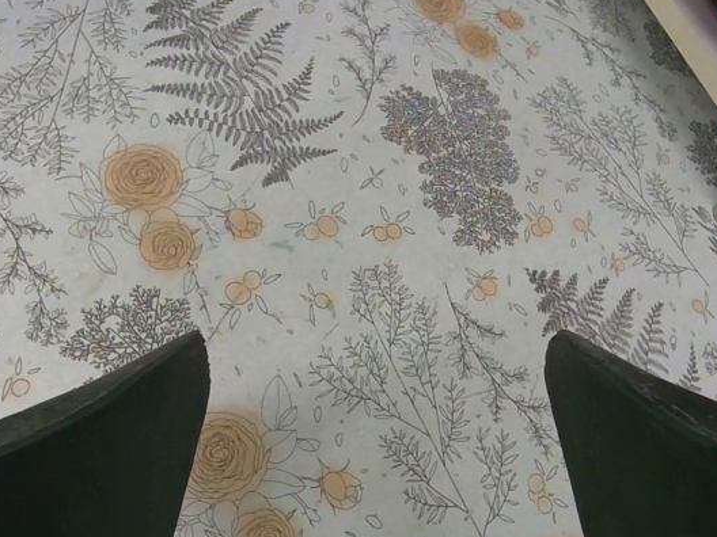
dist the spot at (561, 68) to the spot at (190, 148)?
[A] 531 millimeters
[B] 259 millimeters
[B] 259 millimeters
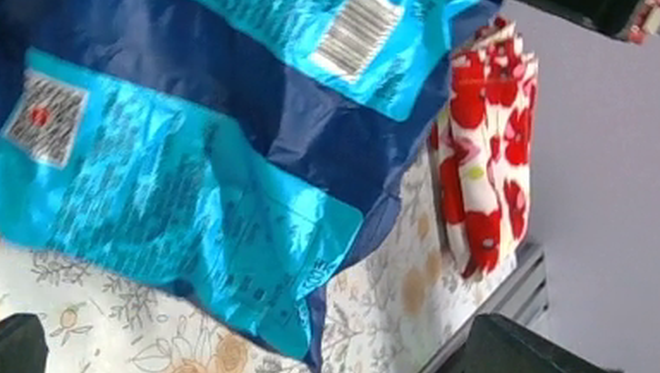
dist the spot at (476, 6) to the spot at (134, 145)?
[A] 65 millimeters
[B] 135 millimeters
[B] 135 millimeters
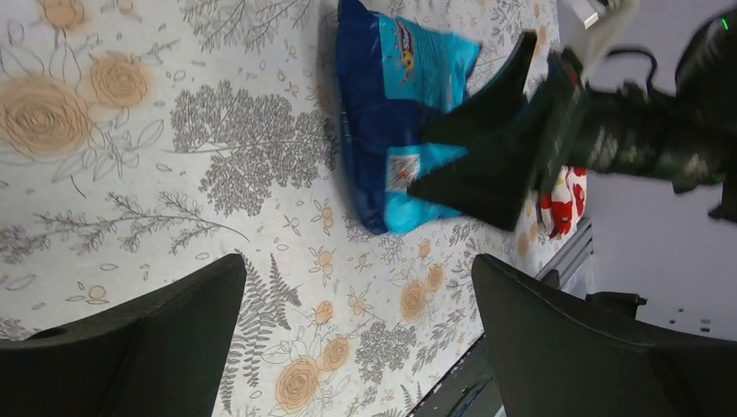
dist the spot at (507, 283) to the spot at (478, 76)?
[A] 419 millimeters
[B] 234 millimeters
[A] 419 millimeters
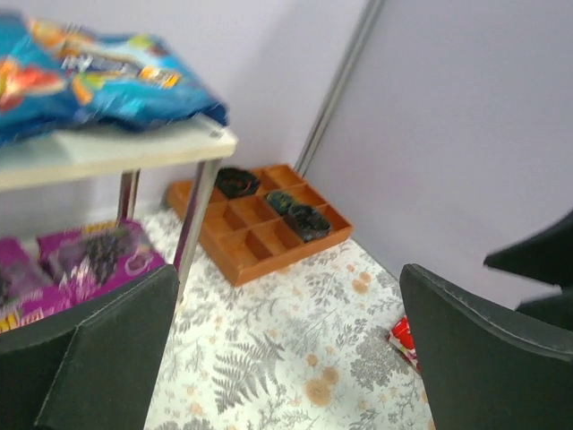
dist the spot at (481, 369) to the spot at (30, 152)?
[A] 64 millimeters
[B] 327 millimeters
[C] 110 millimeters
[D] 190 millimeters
[B] 327 millimeters
